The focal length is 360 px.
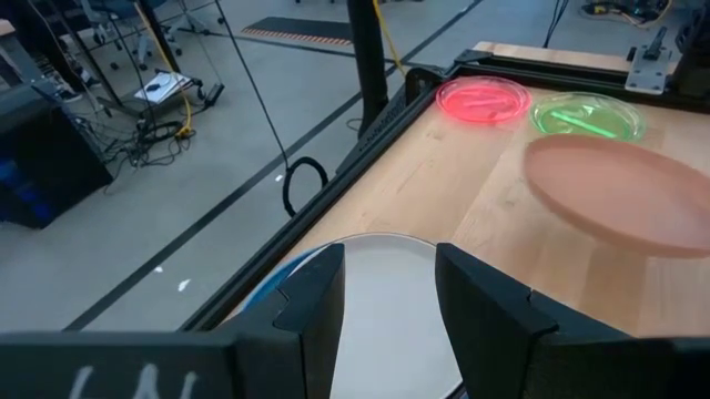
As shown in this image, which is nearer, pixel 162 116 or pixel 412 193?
pixel 412 193

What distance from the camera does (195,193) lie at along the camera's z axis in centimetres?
191.9

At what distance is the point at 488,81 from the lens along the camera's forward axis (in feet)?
2.160

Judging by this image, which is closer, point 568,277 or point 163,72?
point 568,277

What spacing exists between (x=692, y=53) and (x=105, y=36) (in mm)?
4141

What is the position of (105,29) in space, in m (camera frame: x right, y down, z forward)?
(-2.301, -1.590, 3.243)

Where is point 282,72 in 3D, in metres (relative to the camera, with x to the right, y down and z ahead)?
(-0.610, -1.056, 2.894)

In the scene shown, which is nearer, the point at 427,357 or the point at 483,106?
the point at 427,357

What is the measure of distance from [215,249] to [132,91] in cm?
186.9

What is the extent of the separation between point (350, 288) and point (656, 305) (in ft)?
0.967

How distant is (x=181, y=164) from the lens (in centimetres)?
213.6

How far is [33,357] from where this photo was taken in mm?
35

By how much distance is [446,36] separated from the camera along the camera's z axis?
9.444 feet

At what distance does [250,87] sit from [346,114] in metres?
0.963

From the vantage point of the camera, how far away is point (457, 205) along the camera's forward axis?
1.519 feet

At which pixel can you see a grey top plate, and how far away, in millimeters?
(382, 294), 371 millimeters

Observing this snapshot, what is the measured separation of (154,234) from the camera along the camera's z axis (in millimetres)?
1730

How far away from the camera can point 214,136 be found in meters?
2.313
